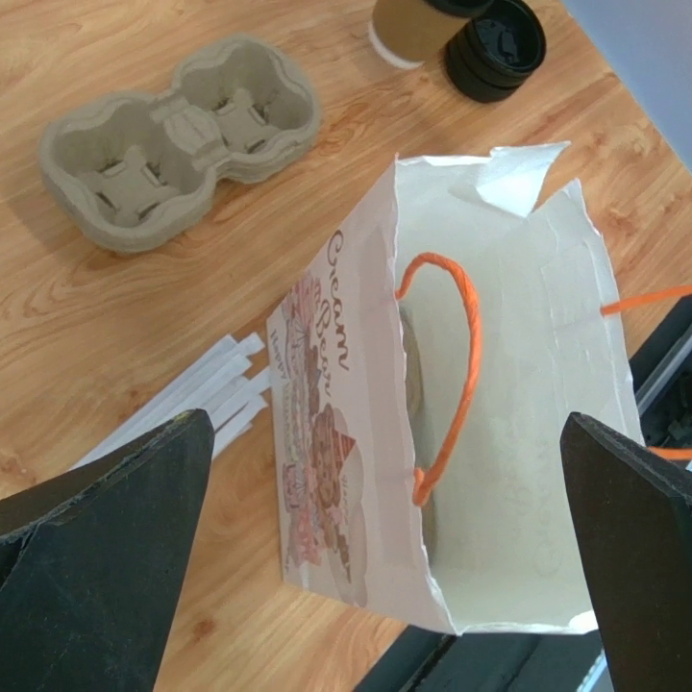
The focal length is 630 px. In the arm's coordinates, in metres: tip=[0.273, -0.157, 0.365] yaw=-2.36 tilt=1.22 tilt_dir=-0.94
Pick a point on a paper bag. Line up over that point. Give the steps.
Paper bag: pixel (498, 575)
Spot straight below the gripper: (206, 511)
Offset right in the image ≈ 0.172 m
Offset up in the image ≈ -0.040 m
Image right, in the arm's axes = (cos(yaw), sin(yaw)) = (cos(-2.36), sin(-2.36)) = (-0.710, -0.704)
Image up, in the arm's axes = (-sin(yaw), cos(yaw)) = (0.704, -0.710)
Move = offset right · image right + offset up · image up = 0.172 · (-0.710, -0.704) + (-0.040) · (0.704, -0.710) = (-0.150, -0.093) m
Target = tip + move = (0.273, -0.157) + (-0.150, -0.093) = (0.123, -0.250) m
Length of the move = √((-0.150)² + (-0.093)²) = 0.176 m
Lined up before moving (within 0.02 m)? 0.176 ≥ 0.02, so no
